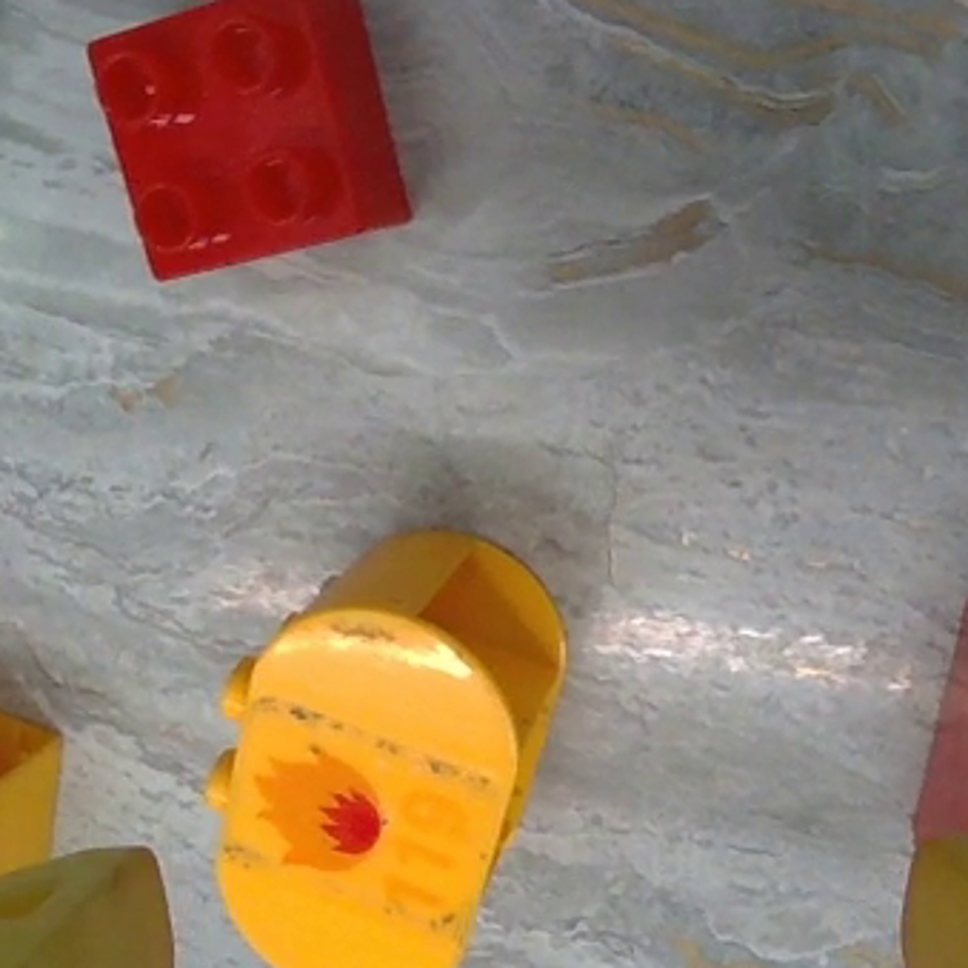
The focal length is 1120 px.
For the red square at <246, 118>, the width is 0.036 meters.
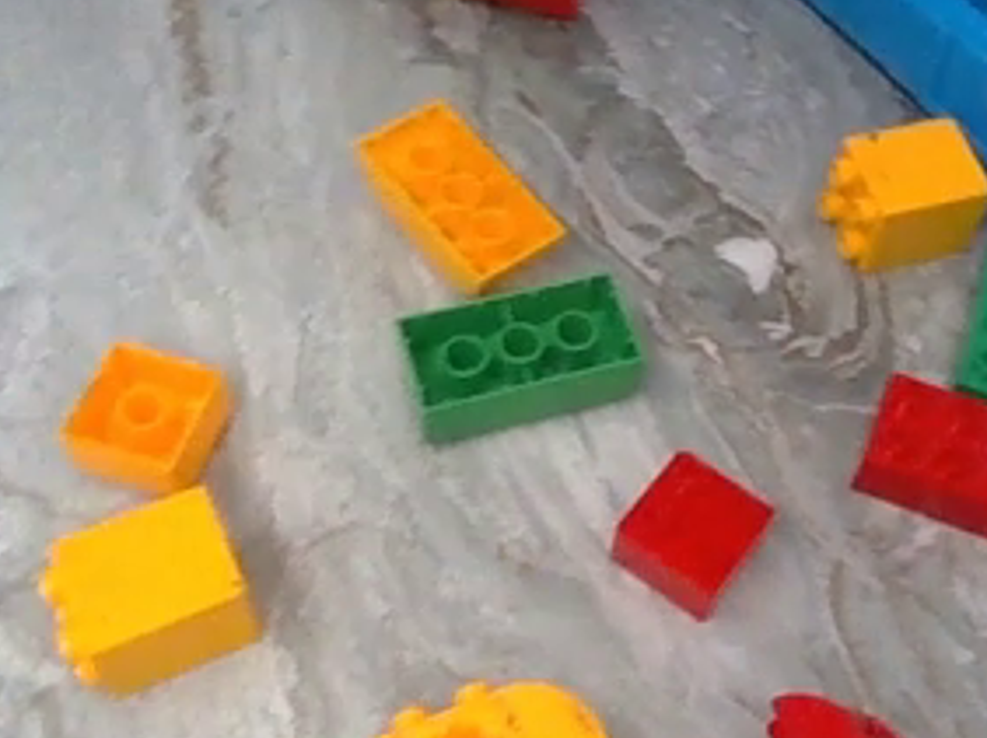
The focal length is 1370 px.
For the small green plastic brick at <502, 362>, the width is 0.037 meters.
